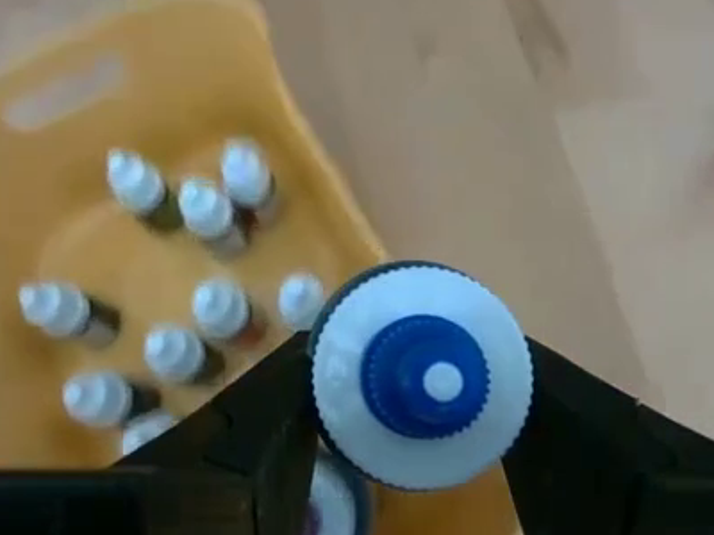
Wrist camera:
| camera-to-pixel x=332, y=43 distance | 0.28 m |
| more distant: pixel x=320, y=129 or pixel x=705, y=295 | Pixel x=320, y=129 |
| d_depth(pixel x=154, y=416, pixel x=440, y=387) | 0.15 m |
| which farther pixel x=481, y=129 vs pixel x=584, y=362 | Pixel x=481, y=129 |
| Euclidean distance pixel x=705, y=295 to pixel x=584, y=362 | 0.06 m |
